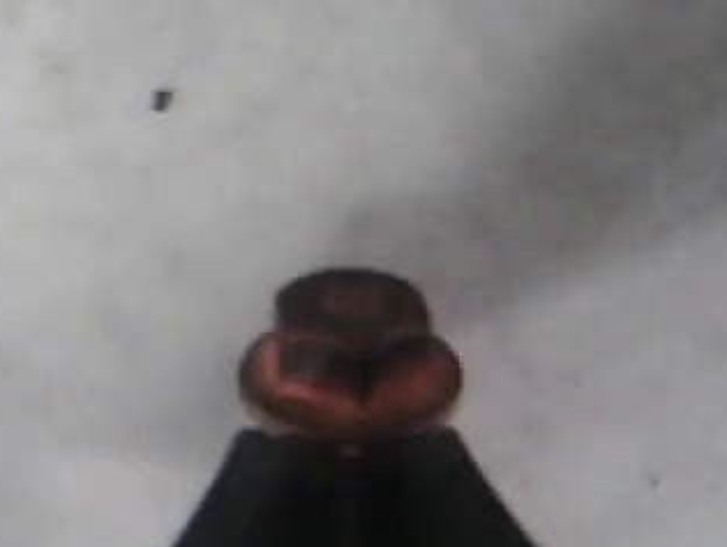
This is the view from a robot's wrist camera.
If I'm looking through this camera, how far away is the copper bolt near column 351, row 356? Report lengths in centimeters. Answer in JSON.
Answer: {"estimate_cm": 10.1}
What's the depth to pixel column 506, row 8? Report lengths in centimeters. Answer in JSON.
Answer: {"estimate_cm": 10.4}
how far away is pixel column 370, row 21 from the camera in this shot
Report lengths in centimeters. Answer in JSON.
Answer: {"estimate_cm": 10.4}
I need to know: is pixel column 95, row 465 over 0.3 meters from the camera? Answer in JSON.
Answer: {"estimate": false}
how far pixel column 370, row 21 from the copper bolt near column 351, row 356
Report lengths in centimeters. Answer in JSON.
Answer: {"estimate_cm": 3.1}
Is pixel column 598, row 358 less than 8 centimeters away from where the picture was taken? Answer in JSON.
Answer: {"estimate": false}
